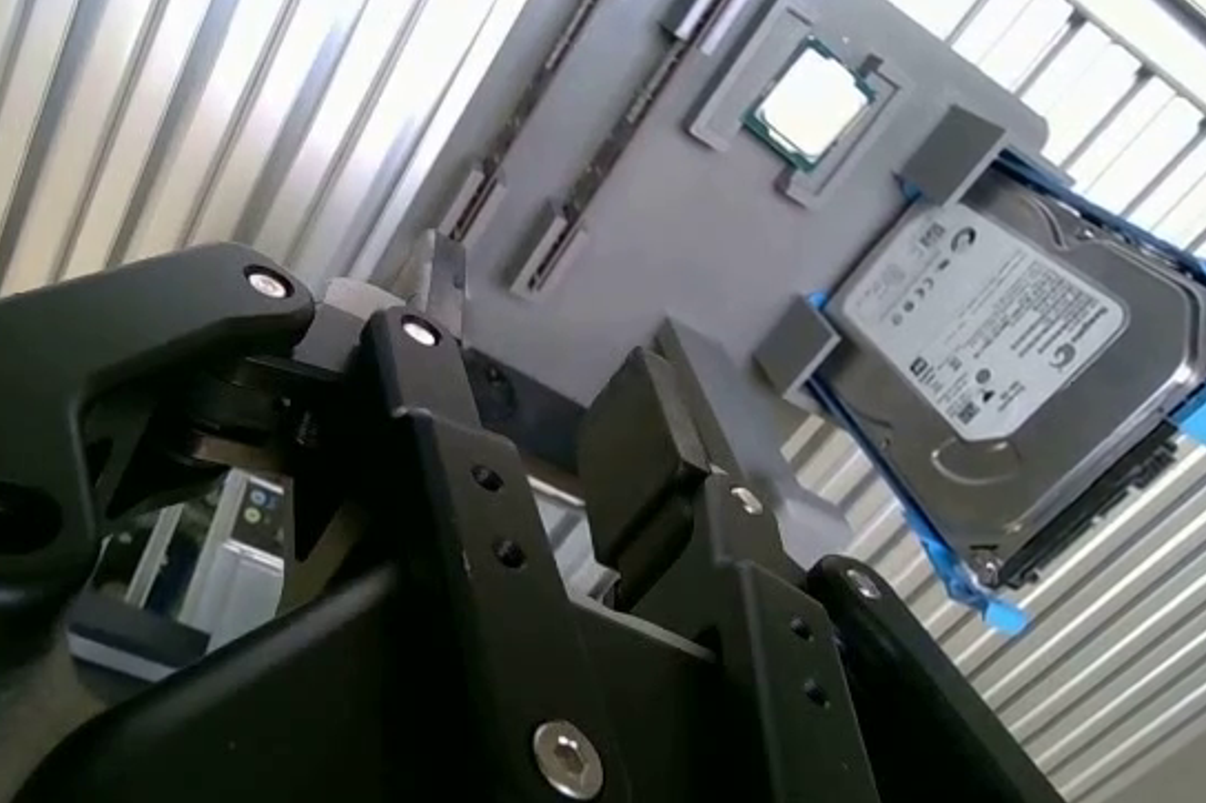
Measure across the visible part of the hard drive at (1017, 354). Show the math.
Actual size ~ 10.2 cm
Endpoints: (887, 469), (1140, 247)
Size in the image = sqrt((1140 - 887)**2 + (469 - 247)**2) = 337 px
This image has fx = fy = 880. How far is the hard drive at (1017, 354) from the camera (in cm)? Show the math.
Distance = focal length * actual size / size in the image = 880 * 10.2 / 337 = 26.6 cm
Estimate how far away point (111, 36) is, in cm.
31.3
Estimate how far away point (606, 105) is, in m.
0.329
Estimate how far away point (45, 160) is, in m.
0.334
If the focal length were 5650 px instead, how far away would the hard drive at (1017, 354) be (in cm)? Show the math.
Distance = focal length * actual size / size in the image = 5650 * 10.2 / 337 = 171.0 cm
